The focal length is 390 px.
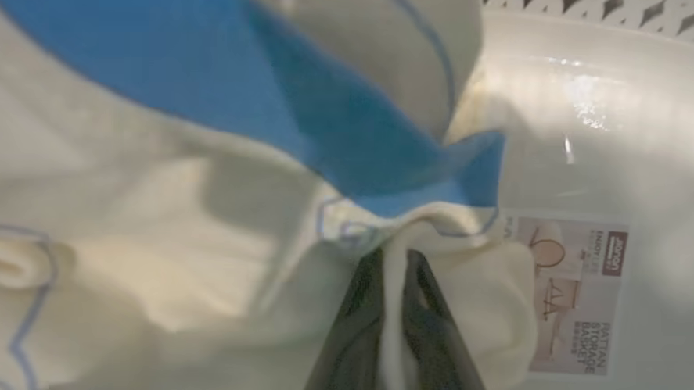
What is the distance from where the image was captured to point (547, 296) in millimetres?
131

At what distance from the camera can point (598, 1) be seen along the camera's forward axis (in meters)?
0.094

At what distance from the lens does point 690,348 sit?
13.2cm

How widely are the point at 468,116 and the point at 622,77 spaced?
0.168 ft

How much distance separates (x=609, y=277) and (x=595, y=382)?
0.146ft

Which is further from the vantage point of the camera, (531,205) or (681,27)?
(531,205)

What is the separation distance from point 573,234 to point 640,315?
0.044 meters

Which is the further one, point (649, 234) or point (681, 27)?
point (649, 234)

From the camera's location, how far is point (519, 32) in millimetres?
114

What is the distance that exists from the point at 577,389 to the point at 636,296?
0.044m

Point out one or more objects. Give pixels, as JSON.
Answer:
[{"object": "clothes", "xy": [133, 261]}]

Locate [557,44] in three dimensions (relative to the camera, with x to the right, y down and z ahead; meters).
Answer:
(0.066, -0.048, 0.114)

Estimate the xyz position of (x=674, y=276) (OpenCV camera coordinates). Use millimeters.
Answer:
(126, 31, 129)

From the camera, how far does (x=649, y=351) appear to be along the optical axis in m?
0.133

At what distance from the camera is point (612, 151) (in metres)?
0.123

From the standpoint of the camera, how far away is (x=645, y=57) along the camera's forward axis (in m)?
0.105

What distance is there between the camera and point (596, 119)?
0.122m
